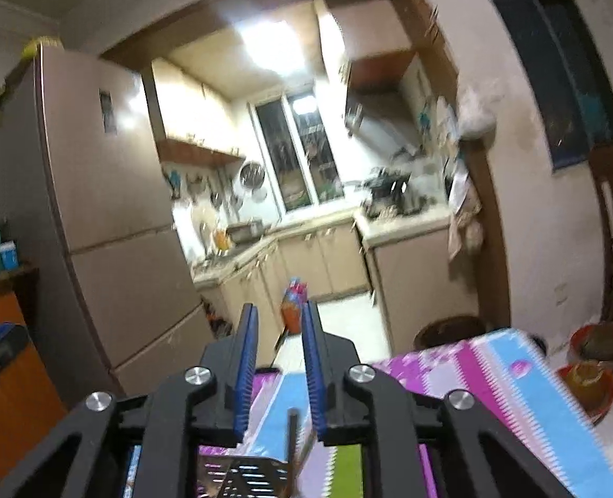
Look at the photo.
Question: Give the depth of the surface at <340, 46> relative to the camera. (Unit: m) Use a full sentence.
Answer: The surface at <340, 46> sits 1.488 m from the camera.

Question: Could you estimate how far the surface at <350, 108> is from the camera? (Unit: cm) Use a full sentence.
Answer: In camera coordinates, the surface at <350, 108> has a depth of 226.7 cm.

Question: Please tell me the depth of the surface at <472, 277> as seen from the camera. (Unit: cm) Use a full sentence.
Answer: In camera coordinates, the surface at <472, 277> has a depth of 155.0 cm.

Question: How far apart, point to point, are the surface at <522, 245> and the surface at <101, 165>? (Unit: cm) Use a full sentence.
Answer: Taking depth into account, the surface at <522, 245> and the surface at <101, 165> are 167.1 cm apart.

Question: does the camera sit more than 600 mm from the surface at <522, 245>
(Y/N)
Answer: Y

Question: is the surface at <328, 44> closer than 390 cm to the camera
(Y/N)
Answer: Y

